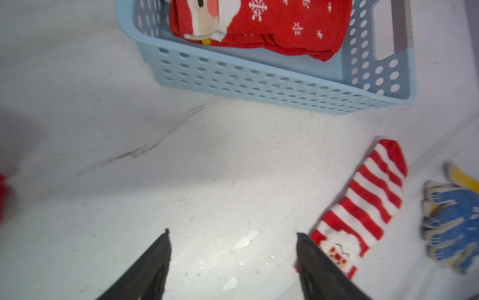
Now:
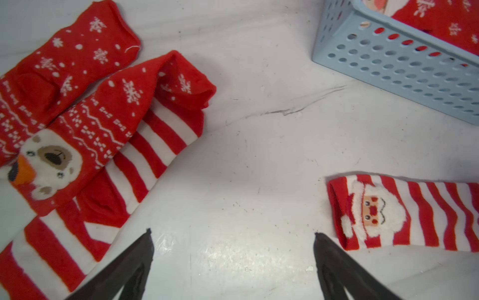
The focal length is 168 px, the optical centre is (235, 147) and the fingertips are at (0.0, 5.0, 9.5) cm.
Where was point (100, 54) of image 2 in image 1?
out of view
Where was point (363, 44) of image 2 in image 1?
[185, 67]
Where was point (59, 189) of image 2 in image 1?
out of view
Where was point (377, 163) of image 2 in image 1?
[253, 179]
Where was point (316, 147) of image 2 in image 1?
[182, 182]
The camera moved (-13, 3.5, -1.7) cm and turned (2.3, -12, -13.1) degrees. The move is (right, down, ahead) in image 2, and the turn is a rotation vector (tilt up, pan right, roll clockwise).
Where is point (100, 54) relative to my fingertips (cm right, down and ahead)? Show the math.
In image 1: out of view, so can't triangulate
Depth by eye ≈ 18.5 cm
Right of the camera ≈ -14.9 cm
Down from the camera ≈ -9.6 cm
From the fingertips = (right, down, depth) − fingertips = (-14.9, -9.6, 18.5) − (0.0, 5.0, 9.5) = (-14.9, -14.6, 9.0) cm
Between the fingers? no
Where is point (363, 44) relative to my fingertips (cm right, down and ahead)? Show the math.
In image 1: (185, 67)
Lens distortion: small
With the camera's turn undone = (185, 67) rotated by (-2.3, 12, 13.1) degrees = (239, 72)
Shift in x = 239 − 363 = -124 px
Pixels from centre = 239 − 235 = 4 px
Depth = (focal length × move right − pixels from centre × move ahead) / shift = (168 × (-13) − 4 × (-1.7)) / (-124) = (-2184 − (-6.8)) / (-124) = -2177.2 / (-124) = 17.6 cm
Right of the camera ≈ 13.4 cm
Down from the camera ≈ -10.2 cm
From the fingertips = (right, down, depth) − fingertips = (13.4, -10.2, 17.6) − (0.0, 5.0, 9.5) = (13.4, -15.2, 8.1) cm
Between the fingers? no
